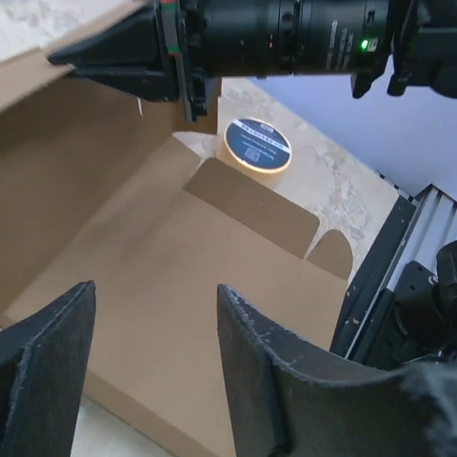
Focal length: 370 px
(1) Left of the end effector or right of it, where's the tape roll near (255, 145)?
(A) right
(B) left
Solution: A
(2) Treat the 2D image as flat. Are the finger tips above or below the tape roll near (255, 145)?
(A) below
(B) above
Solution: A
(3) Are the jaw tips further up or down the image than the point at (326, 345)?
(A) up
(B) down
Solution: A
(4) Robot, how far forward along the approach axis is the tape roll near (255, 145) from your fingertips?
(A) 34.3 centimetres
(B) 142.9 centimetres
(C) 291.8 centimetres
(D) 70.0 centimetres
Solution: A
